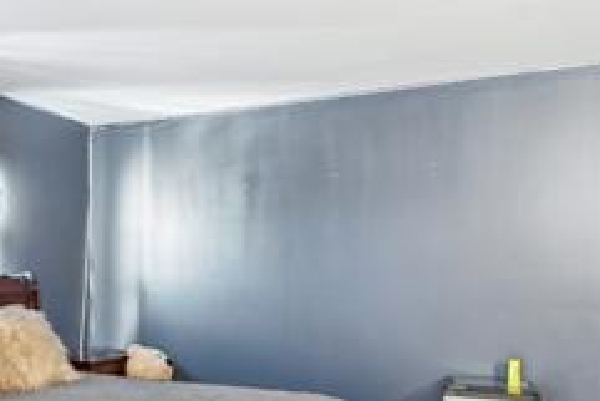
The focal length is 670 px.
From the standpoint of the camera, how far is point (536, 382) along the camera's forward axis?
4.05 m

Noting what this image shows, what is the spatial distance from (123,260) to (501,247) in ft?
8.32

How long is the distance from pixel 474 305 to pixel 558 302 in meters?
0.42

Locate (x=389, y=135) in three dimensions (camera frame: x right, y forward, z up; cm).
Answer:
(50, 446, 37)

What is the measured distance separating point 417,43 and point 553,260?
1459 mm

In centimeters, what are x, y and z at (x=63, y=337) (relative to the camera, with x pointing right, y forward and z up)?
(-170, 452, -98)

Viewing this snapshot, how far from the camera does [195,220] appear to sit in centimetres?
478

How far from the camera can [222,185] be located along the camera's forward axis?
4.74m

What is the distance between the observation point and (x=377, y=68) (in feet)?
13.2

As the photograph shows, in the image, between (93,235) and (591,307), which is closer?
(591,307)

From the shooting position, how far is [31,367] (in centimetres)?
305

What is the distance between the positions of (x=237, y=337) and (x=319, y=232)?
91 cm

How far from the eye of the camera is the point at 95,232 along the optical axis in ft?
16.1

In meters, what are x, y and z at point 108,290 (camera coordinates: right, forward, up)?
(-1.45, 4.86, -0.67)

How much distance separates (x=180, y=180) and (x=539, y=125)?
2.24 meters

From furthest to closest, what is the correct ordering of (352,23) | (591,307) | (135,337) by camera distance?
(135,337), (591,307), (352,23)

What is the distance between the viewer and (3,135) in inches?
162

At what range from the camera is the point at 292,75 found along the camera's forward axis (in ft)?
13.3

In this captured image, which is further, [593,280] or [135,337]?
[135,337]

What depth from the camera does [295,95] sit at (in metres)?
4.53

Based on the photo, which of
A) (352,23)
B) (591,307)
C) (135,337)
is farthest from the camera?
(135,337)

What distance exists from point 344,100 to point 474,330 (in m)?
1.62

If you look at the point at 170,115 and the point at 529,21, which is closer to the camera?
the point at 529,21
